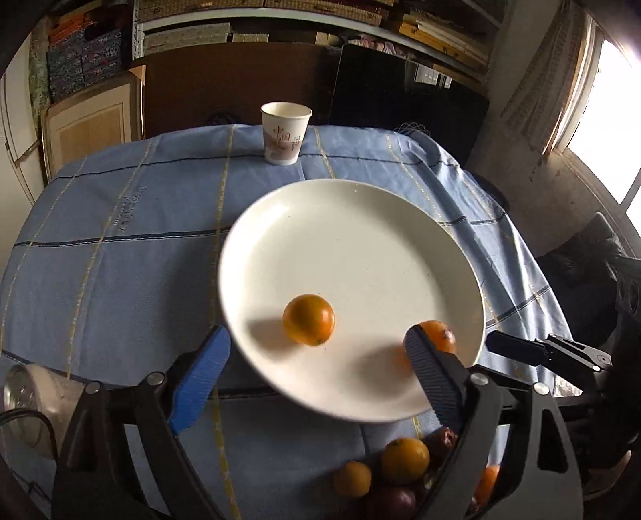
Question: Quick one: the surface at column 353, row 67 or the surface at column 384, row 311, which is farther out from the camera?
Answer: the surface at column 353, row 67

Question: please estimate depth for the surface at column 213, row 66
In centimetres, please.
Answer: 72.2 cm

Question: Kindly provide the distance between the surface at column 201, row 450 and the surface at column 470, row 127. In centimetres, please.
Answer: 168.0 cm

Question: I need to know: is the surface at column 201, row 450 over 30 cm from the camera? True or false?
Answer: false

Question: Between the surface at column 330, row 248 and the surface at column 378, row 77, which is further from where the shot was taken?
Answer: the surface at column 378, row 77

